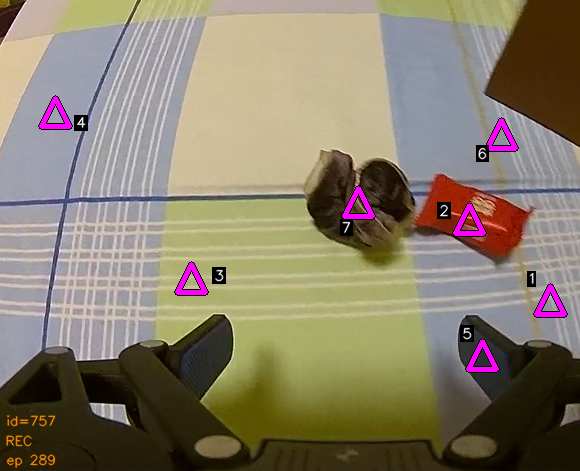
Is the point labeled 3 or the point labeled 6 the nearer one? the point labeled 3
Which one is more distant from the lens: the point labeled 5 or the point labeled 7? the point labeled 7
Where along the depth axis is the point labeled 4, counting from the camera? 29.2 cm
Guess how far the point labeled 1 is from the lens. 23.3 cm
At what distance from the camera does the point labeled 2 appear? 23.0 cm
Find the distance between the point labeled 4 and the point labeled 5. 32.3 cm
